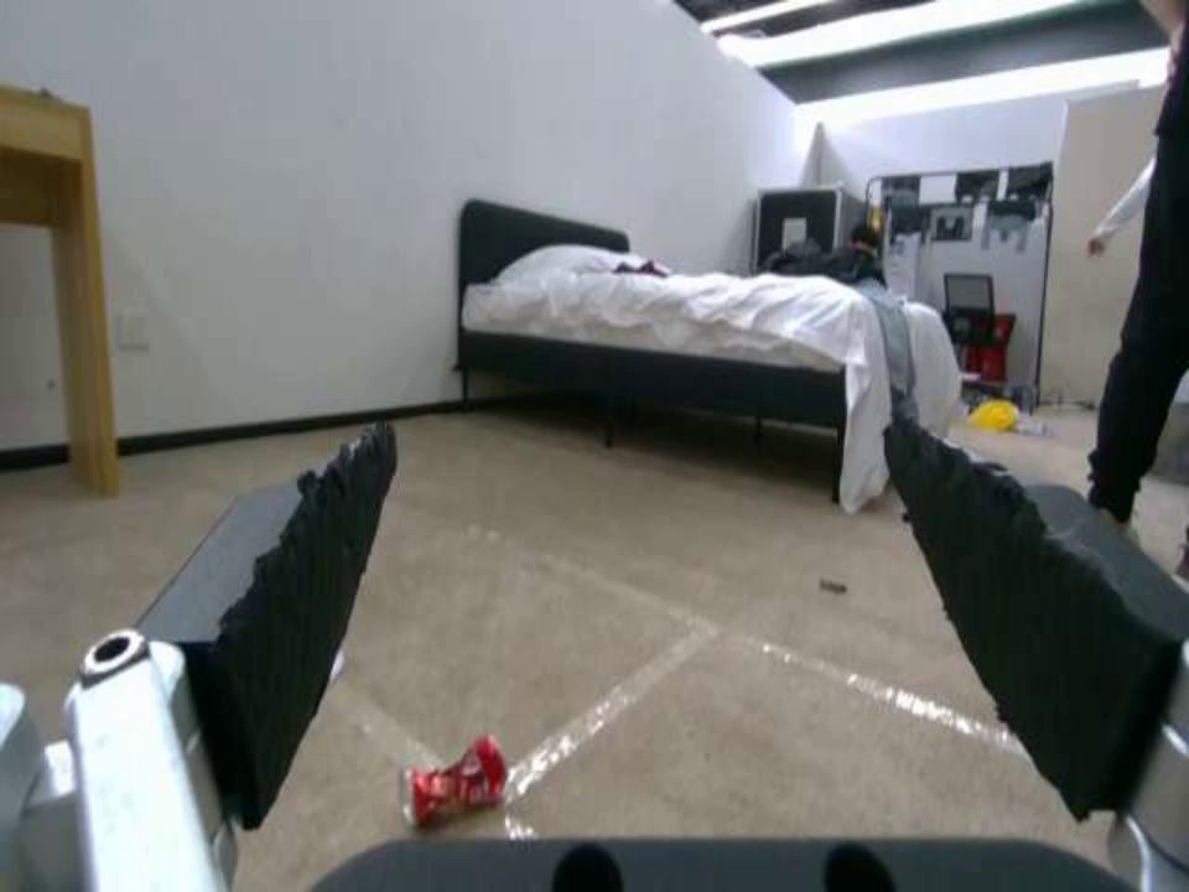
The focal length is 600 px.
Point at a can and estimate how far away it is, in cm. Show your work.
Location: (456, 782)
Endpoints: (405, 798), (506, 765)
Span in pixels = √((506 - 405)² + (798 - 765)²) = 106 px
Actual span ≈ 12.0 cm
Distance = focal length × actual span / span in pixels = 600 × 12.0 / 106 = 67.9 cm
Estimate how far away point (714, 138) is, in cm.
504.4
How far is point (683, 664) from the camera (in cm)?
104.9
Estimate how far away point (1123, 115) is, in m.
4.375
